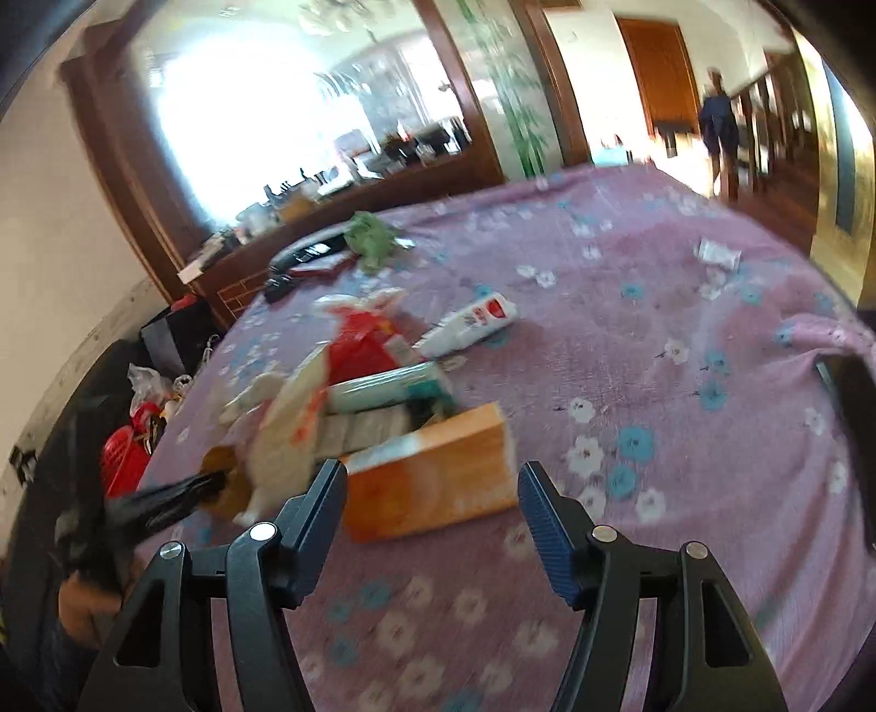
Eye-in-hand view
Pushing the white tube near (471,322) to the orange carton near (433,482) moves it, in depth from the camera, closer
Sliding the white tube near (471,322) over to the orange carton near (433,482) would move it in the image in this vertical direction: down.
